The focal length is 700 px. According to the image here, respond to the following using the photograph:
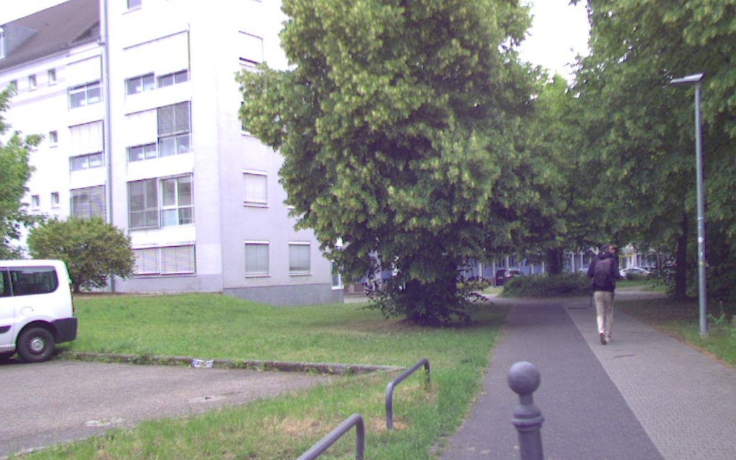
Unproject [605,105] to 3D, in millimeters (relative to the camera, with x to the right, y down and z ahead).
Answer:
(5275, -2684, 15350)

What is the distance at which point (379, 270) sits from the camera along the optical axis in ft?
54.8

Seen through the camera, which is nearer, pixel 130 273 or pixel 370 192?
pixel 370 192

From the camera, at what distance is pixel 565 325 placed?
16.8 metres

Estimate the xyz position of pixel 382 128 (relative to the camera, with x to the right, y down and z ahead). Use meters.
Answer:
(0.32, -2.04, 14.62)

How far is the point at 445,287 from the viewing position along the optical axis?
17.6m

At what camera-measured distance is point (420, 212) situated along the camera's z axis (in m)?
14.5

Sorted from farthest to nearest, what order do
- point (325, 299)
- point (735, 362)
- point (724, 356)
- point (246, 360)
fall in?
1. point (325, 299)
2. point (246, 360)
3. point (724, 356)
4. point (735, 362)

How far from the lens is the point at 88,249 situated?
91.6ft

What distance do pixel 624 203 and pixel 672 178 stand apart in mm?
1125

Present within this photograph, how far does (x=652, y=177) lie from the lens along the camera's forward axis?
1474cm

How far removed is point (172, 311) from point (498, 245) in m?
12.8

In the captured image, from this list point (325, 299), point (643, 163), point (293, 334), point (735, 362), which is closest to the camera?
point (735, 362)

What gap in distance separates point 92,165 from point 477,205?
94.3 feet

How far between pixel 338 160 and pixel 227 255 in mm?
16012

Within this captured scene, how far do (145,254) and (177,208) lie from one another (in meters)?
2.77

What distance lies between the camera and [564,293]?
97.7 ft

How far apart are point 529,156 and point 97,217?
2532 centimetres

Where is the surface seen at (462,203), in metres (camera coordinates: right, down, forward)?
(1.95, -0.52, 14.34)

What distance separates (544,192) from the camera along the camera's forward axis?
1574 centimetres

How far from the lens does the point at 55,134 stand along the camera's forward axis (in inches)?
1448

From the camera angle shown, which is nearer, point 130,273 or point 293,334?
point 293,334

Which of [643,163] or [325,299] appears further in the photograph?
[325,299]
